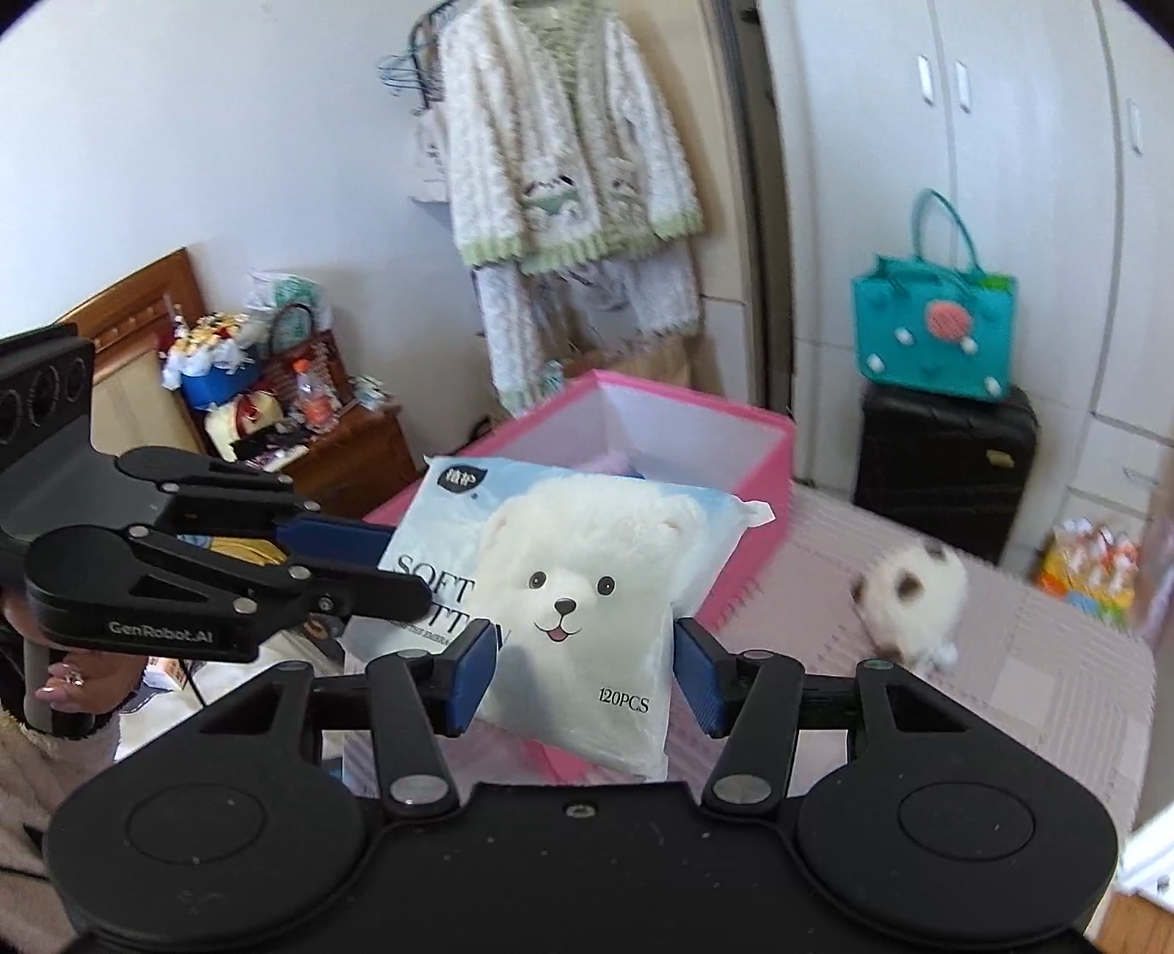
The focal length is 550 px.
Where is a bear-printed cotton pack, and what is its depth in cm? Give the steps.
Position in the image: (585, 568)
Endpoints: (499, 726), (604, 474)
Size in pixels = √((604 − 499)² + (726 − 474)²) = 273 px
Actual size ≈ 9.1 cm
Distance = focal length × actual size ÷ size in pixels = 550 × 9.1 ÷ 273 = 18.3 cm
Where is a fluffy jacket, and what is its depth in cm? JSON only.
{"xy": [569, 166], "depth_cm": 88.9}
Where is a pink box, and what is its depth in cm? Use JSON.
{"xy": [679, 435], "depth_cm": 45.1}
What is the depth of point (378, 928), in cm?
3.7
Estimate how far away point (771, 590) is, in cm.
38.8
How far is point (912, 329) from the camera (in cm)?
73.9
